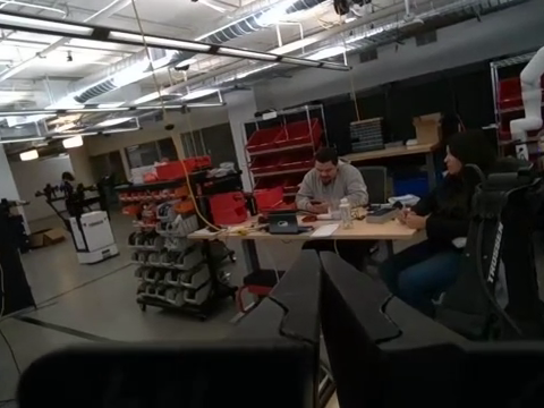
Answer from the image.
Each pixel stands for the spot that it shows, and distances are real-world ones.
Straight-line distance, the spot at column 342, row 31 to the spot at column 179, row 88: 9 ft.
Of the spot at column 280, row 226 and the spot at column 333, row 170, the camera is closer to the spot at column 280, row 226.
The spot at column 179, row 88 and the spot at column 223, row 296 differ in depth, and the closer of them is the spot at column 223, row 296.
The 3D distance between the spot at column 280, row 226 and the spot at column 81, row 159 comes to 15 ft.
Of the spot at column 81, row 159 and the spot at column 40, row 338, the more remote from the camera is the spot at column 81, row 159.
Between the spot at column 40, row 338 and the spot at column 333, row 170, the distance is 10 ft.
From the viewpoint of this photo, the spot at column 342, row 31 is 16 ft away.
